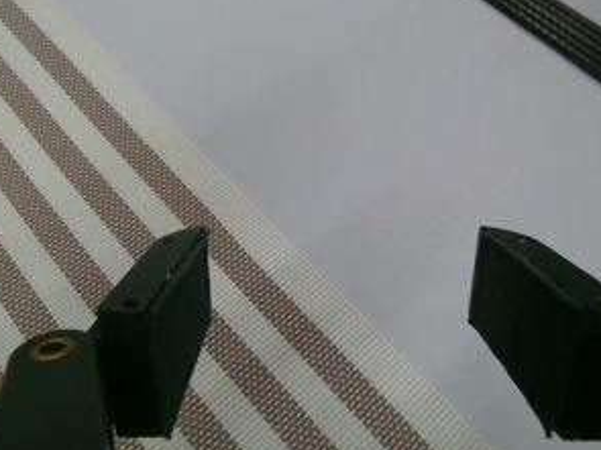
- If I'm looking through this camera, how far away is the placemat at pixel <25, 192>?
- 18.0 cm
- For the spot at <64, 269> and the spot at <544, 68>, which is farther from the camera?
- the spot at <544, 68>
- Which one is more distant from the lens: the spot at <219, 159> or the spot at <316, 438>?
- the spot at <219, 159>
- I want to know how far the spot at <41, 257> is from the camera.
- 16.8 cm
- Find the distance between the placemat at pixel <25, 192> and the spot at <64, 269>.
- 4.1 cm
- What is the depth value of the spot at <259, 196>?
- 18.0 cm
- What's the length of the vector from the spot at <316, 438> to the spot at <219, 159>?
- 11.4 cm
